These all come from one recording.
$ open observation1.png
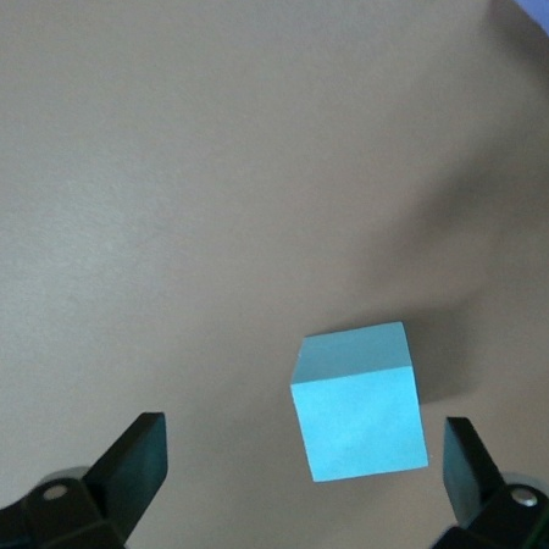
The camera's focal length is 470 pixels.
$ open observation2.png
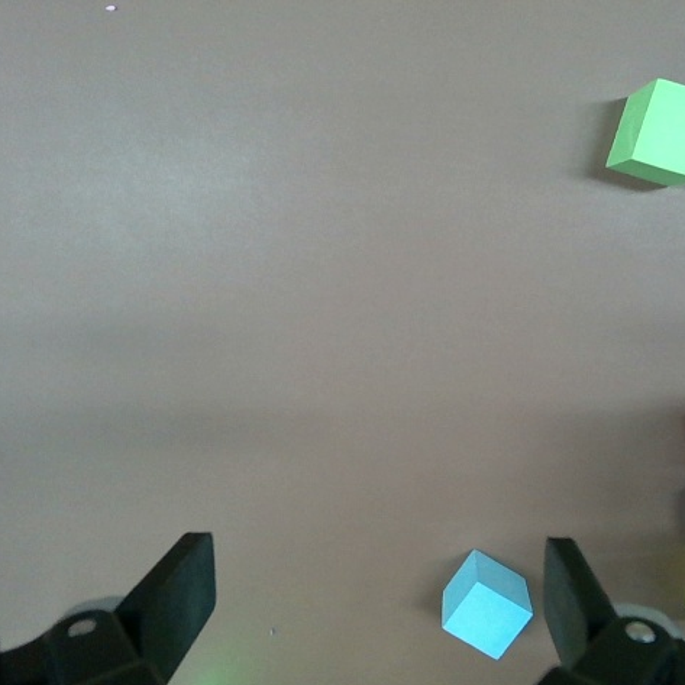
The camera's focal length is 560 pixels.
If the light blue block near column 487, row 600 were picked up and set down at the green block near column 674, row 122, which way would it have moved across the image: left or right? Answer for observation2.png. Right.
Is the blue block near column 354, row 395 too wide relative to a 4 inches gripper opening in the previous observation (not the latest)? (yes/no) No.
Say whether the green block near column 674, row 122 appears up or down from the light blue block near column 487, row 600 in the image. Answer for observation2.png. Up.
